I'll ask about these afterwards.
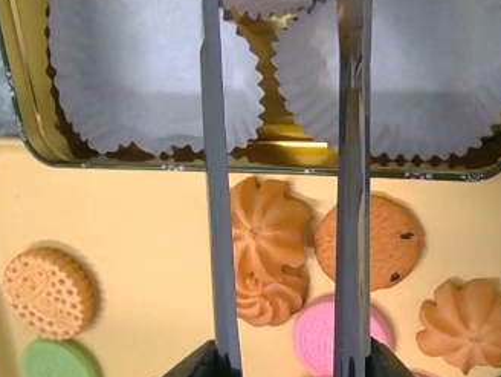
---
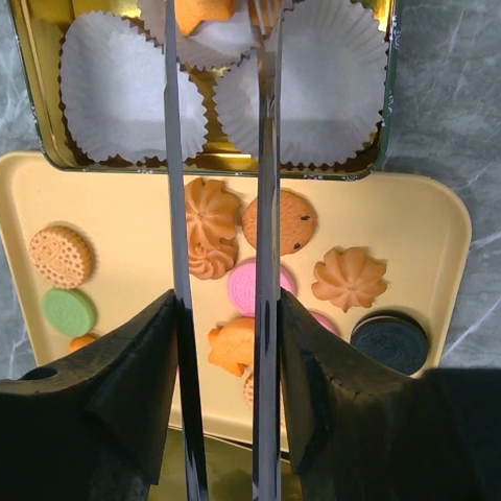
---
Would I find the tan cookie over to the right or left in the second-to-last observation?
left
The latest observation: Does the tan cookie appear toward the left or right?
left
